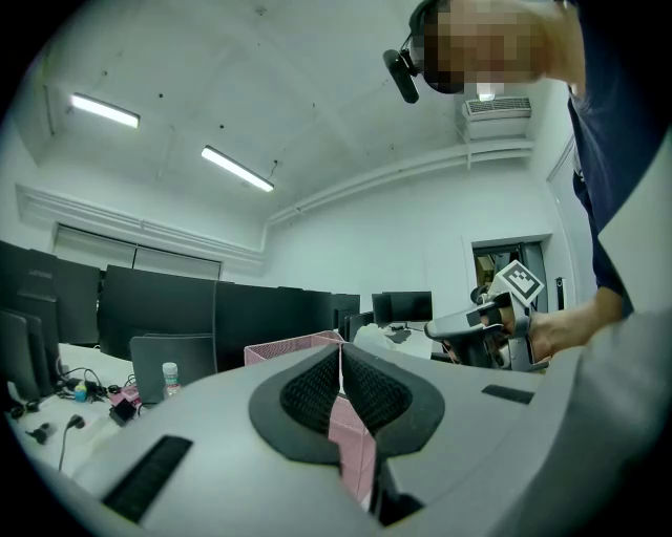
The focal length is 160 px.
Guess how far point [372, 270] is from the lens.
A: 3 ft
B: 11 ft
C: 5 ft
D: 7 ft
D

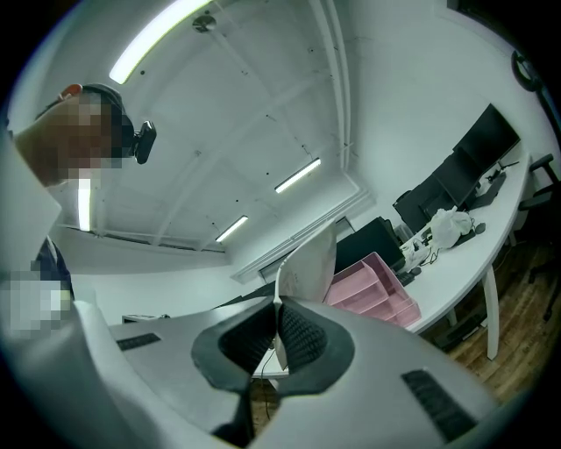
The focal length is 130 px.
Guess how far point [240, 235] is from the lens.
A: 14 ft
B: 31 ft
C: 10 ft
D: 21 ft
A

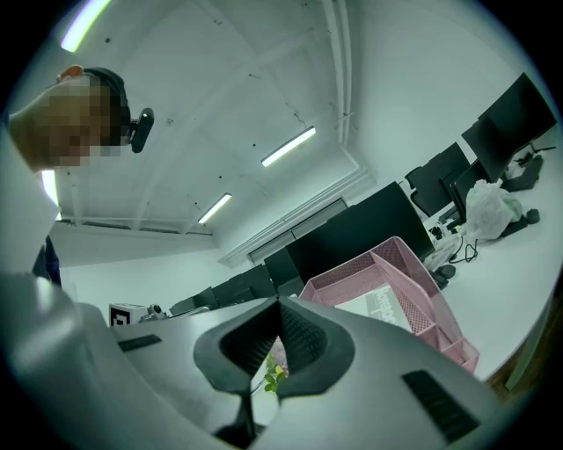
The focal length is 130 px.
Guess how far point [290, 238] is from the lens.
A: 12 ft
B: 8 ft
A

